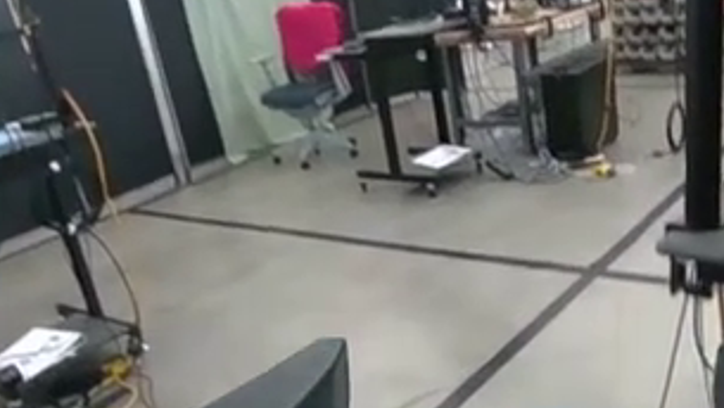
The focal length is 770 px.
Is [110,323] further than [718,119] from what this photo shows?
Yes

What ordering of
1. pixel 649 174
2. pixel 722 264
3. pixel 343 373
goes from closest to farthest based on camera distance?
pixel 343 373, pixel 722 264, pixel 649 174

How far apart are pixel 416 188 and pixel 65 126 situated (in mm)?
2108

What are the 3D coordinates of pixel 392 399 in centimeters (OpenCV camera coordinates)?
(10.6, 64.7, 252.6)

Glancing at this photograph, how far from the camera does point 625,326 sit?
261.1 centimetres

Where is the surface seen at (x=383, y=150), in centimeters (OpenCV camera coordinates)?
(15.5, -34.6, 509.3)

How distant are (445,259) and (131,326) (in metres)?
1.34

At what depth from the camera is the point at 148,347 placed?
327.2cm

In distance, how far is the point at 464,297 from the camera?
3104 millimetres

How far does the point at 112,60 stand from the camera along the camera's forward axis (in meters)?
5.13

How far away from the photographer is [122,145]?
5.21 metres

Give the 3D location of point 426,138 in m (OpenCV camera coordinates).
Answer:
(0.429, -0.421, 5.013)

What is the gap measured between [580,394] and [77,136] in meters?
2.00

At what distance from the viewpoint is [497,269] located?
3.28 meters

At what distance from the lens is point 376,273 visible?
3498mm

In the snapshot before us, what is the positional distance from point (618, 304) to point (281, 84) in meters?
3.54

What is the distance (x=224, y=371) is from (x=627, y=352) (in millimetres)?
1487

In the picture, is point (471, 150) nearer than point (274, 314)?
No

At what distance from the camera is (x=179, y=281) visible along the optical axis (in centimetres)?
392.0

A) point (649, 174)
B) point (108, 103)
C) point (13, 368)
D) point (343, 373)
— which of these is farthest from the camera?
point (108, 103)

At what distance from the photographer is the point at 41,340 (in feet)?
10.38

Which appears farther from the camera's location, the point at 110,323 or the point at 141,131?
the point at 141,131

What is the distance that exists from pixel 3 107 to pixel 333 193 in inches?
83.77
